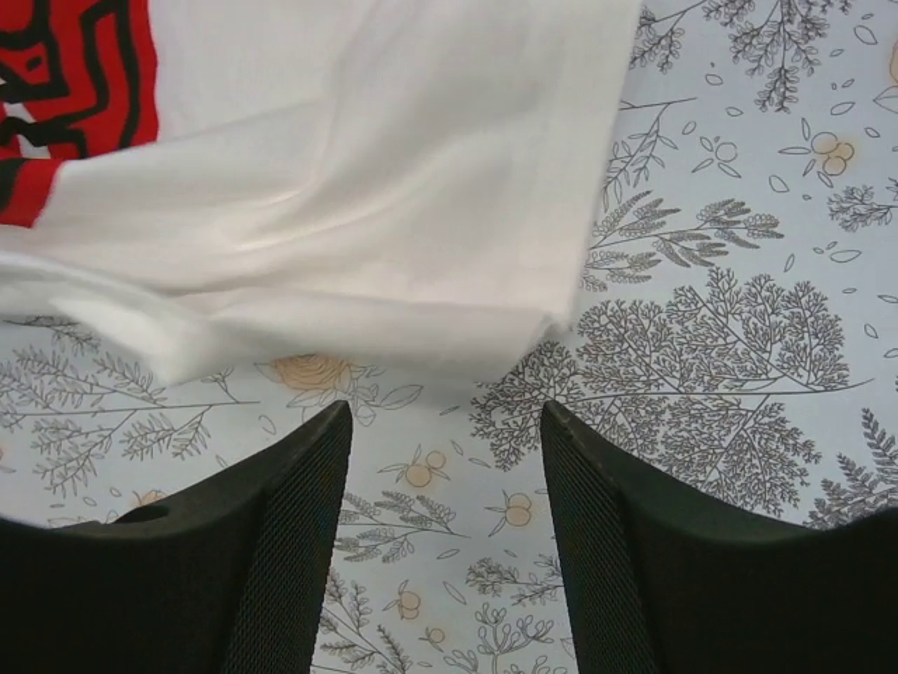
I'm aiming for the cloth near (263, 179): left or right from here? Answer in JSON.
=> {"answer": "left"}
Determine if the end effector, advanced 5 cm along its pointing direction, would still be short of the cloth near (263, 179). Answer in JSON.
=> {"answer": true}
